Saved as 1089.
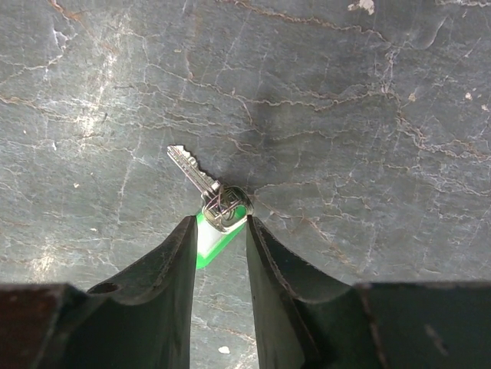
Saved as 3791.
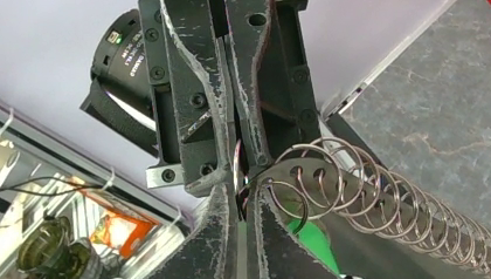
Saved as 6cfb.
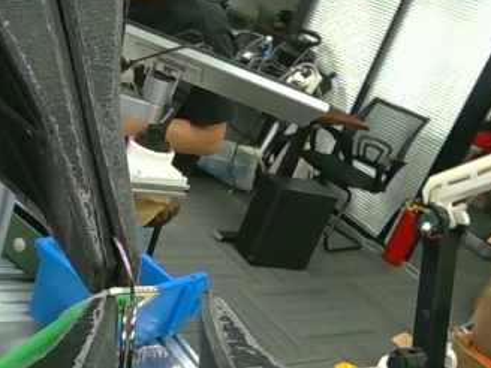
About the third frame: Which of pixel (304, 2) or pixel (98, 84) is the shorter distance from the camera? pixel (98, 84)
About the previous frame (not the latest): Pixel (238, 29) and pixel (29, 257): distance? 84 cm
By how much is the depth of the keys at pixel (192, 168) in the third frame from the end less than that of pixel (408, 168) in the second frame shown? 48 cm
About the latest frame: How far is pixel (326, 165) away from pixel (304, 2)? 142 cm
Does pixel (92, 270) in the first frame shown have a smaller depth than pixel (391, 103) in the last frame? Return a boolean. true
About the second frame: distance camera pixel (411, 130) 67 cm
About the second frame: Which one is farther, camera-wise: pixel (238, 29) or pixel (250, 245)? pixel (238, 29)
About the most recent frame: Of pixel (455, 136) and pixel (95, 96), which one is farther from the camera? pixel (455, 136)
